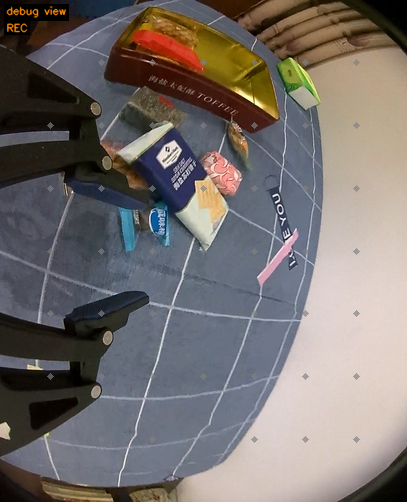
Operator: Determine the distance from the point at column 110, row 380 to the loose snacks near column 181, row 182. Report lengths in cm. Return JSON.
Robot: {"estimate_cm": 20.9}
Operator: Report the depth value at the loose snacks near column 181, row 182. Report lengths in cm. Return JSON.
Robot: {"estimate_cm": 15.8}
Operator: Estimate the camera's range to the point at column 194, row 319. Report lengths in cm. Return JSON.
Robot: {"estimate_cm": 20.5}
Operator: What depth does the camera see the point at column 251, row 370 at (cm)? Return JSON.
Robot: {"estimate_cm": 26.4}
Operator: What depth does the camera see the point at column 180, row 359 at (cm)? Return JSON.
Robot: {"estimate_cm": 19.7}
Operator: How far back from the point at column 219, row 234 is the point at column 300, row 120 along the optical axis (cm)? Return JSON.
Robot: {"estimate_cm": 12.0}
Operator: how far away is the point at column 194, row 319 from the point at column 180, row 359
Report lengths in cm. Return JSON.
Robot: {"estimate_cm": 5.2}
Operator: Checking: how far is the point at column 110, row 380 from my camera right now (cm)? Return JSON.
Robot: {"estimate_cm": 15.5}
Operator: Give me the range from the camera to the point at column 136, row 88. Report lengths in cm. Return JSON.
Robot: {"estimate_cm": 15.6}
